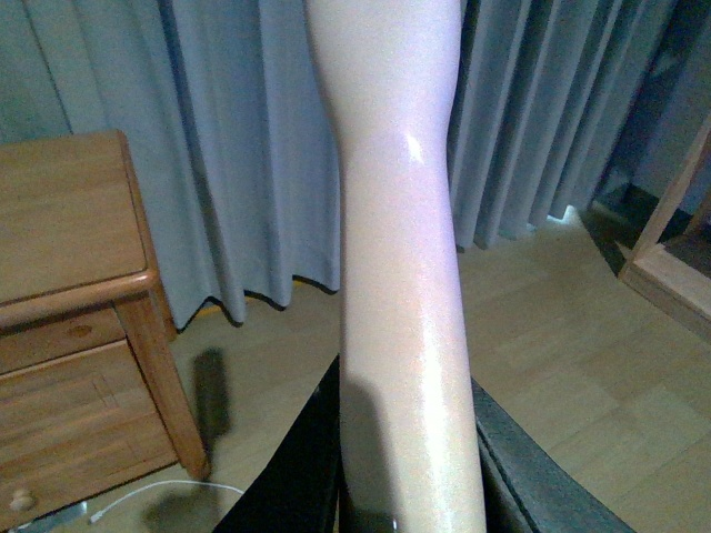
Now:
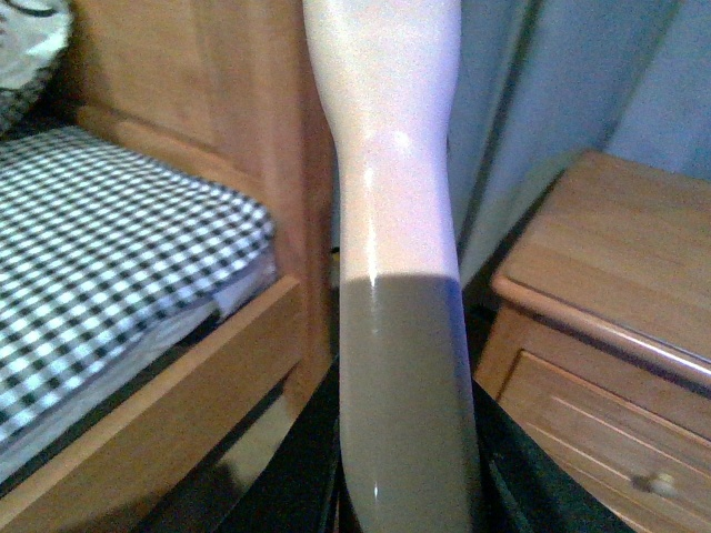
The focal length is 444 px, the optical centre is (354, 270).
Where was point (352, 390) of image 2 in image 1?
moved
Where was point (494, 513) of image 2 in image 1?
on the gripper
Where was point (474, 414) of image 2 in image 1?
on the gripper
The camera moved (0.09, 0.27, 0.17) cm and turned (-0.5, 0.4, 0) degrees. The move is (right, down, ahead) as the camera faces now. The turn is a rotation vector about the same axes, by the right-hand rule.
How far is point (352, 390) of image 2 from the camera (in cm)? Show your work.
Same point in image 1: it moved, so can't triangulate
Depth by eye: about 7.5 cm
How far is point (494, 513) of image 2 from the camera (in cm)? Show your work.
Same point in image 1: it moves with the camera, so can't triangulate
Depth by eye: about 6.8 cm
